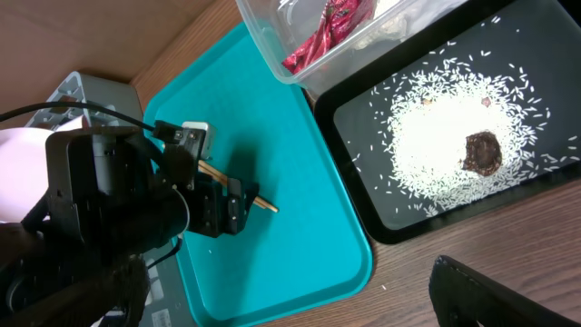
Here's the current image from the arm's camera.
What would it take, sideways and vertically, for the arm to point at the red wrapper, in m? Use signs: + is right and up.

0.051, 0.075

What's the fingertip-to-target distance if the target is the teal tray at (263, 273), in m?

0.342

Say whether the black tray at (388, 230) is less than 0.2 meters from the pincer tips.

No.

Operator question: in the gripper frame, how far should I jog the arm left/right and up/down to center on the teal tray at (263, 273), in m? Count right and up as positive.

-0.036, -0.243

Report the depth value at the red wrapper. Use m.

0.322

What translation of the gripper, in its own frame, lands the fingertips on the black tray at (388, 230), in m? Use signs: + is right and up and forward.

0.114, -0.141, 0.205

